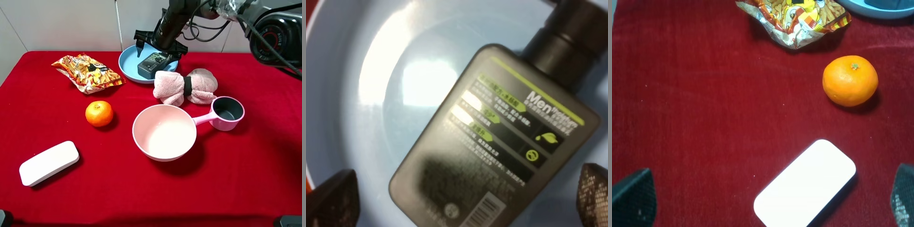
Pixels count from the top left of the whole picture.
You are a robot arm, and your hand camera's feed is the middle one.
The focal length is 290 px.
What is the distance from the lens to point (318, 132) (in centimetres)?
18.7

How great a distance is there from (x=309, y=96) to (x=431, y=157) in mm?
95

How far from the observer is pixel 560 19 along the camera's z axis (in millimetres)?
123

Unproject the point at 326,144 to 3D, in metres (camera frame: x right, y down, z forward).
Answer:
(-0.086, 0.020, 0.191)

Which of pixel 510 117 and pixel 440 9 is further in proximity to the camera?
pixel 440 9

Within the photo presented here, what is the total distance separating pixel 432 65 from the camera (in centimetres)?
17.5

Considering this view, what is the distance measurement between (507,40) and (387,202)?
0.129 m

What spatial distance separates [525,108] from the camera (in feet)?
0.405

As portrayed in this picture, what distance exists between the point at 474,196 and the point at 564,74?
0.068m

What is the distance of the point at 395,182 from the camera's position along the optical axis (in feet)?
0.490

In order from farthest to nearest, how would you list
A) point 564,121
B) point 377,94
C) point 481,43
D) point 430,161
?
point 377,94 → point 481,43 → point 430,161 → point 564,121

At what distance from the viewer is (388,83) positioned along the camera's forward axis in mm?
186

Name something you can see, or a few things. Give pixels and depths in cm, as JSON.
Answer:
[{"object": "light-blue plate", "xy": [362, 71], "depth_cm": 18.8}, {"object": "bottle", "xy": [494, 142], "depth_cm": 12.9}]

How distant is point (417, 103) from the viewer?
18.1 cm

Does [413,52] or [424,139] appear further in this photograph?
[413,52]

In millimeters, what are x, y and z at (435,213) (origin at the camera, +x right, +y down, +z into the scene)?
(-11, 49, 143)

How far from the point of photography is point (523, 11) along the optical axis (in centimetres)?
15.5
